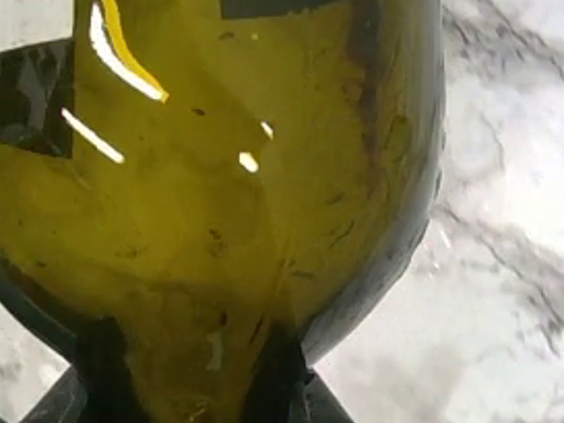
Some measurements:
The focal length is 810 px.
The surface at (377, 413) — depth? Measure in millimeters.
Approx. 348 millimeters
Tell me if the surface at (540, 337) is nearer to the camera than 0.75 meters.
Yep
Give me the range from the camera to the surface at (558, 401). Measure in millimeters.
Approx. 340 millimeters
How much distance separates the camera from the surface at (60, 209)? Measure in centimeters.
Approx. 9.7 centimeters
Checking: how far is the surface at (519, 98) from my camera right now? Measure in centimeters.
Approx. 34.2 centimeters
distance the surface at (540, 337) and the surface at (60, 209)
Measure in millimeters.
Approx. 283 millimeters
